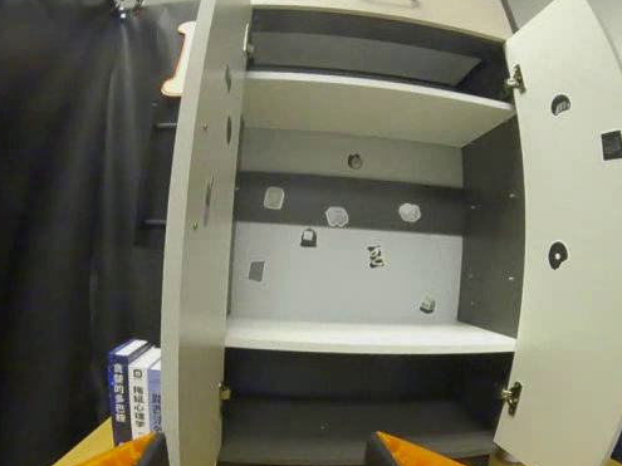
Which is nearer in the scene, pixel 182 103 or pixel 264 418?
pixel 182 103

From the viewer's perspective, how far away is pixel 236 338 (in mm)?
514

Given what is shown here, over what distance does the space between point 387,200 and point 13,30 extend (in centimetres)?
82.4

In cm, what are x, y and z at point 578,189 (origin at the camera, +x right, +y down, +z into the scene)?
(35.3, -7.3, 44.2)

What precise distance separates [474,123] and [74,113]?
0.856 m

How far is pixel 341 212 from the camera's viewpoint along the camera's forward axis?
2.717 feet

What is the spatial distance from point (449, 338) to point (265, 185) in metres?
0.480

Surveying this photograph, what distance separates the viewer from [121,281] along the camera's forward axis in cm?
90.4

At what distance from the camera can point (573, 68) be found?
420mm

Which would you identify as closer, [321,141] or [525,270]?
[525,270]

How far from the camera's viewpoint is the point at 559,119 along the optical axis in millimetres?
471

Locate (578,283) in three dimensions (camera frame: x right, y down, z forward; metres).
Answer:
(0.350, 0.064, 0.435)

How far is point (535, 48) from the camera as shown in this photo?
0.499 meters

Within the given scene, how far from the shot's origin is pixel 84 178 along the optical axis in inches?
33.47

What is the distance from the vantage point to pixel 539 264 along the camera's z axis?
0.527 m

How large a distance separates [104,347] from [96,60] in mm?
842

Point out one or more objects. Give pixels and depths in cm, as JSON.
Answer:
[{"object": "shoe cabinet", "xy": [365, 210], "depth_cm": 83.5}]

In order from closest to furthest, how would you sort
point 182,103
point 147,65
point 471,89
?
point 182,103, point 471,89, point 147,65
